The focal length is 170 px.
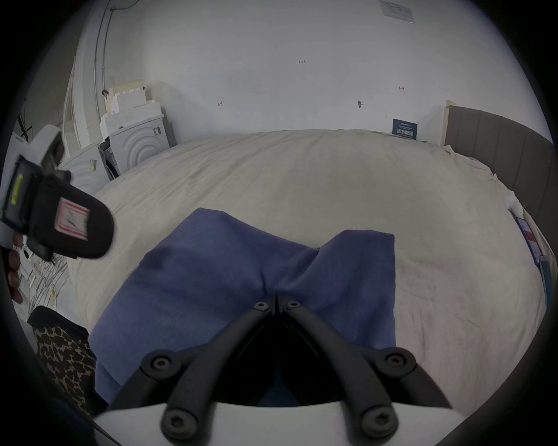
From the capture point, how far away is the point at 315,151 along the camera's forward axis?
16.65 inches

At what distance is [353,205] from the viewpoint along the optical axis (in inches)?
8.57

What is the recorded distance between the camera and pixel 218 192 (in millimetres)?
283

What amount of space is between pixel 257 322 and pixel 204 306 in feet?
0.249

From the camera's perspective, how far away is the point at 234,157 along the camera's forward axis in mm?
446

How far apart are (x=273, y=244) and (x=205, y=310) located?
8.7 centimetres

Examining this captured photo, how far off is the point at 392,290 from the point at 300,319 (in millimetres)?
85

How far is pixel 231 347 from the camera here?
5.2cm

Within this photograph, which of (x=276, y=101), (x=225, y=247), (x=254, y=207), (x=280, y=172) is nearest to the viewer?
(x=225, y=247)

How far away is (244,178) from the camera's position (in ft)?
1.038

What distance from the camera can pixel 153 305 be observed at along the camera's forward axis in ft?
0.368

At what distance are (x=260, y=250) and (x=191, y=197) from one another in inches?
8.36

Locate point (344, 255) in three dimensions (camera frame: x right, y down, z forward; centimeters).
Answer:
(5.3, 2.6, 12.6)

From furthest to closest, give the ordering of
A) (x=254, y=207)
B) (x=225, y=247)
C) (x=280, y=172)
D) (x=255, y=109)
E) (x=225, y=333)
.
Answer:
1. (x=255, y=109)
2. (x=280, y=172)
3. (x=254, y=207)
4. (x=225, y=247)
5. (x=225, y=333)

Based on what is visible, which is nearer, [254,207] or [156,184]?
[254,207]

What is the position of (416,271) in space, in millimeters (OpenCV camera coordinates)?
(142, 49, 127)

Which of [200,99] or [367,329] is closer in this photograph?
[367,329]

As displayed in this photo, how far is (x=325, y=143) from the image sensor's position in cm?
48.8

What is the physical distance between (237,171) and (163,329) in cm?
32.8

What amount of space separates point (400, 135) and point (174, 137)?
6.240 feet

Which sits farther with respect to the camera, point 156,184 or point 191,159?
point 191,159

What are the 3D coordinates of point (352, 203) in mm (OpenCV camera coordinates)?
(105, -28, 221)

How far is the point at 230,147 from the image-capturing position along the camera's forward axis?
23.04 inches
